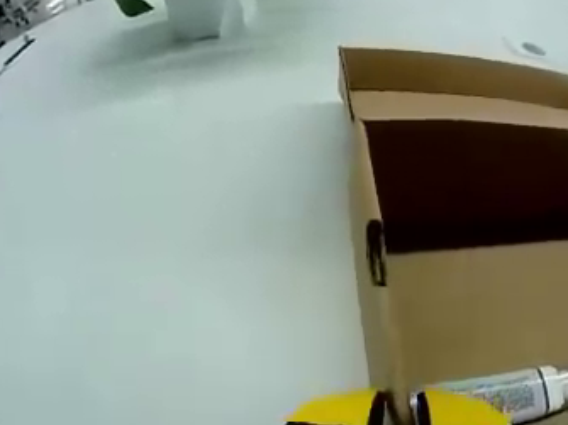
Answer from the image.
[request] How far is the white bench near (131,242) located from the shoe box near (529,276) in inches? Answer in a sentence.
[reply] I get 11.5 inches.
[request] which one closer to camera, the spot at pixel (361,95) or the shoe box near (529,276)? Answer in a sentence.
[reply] The closer one is the shoe box near (529,276).
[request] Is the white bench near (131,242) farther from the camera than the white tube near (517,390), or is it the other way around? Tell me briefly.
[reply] Looks like the white bench.
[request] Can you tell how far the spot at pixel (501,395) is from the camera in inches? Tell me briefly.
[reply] Around 5.2 inches.
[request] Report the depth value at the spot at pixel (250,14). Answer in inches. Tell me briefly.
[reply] Around 19.0 inches.
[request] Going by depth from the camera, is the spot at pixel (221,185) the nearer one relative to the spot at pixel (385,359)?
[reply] no
